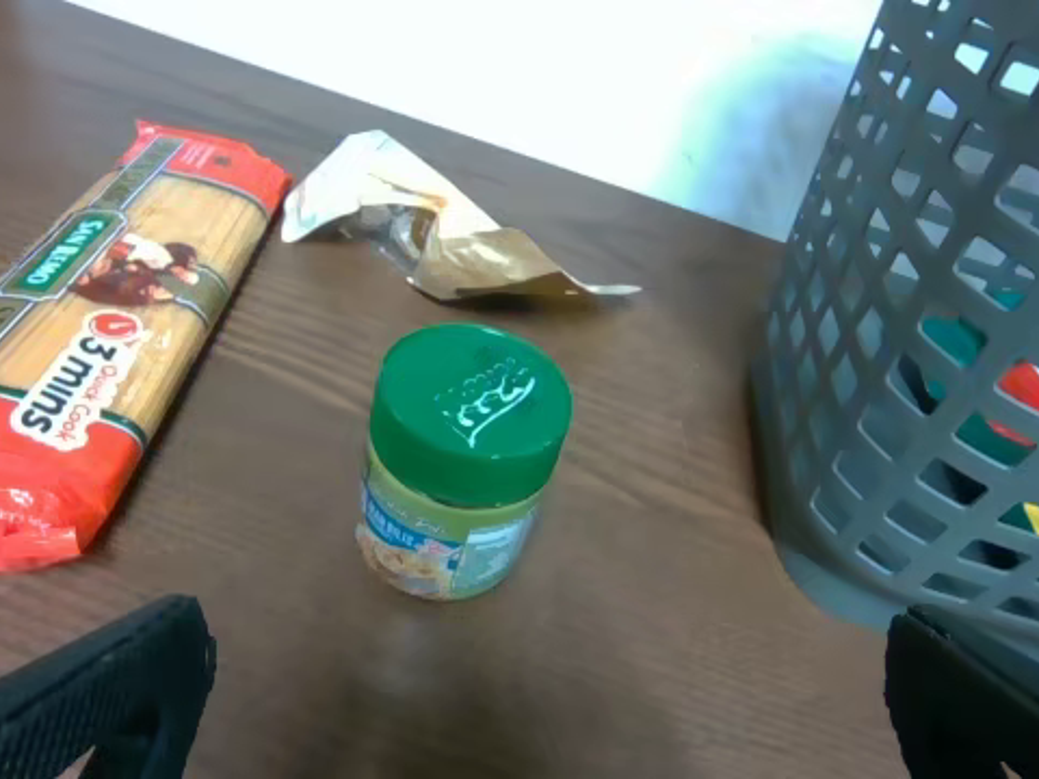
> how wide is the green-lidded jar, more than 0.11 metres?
No
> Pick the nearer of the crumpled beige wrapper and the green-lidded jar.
green-lidded jar
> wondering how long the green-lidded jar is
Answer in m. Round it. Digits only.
0.10
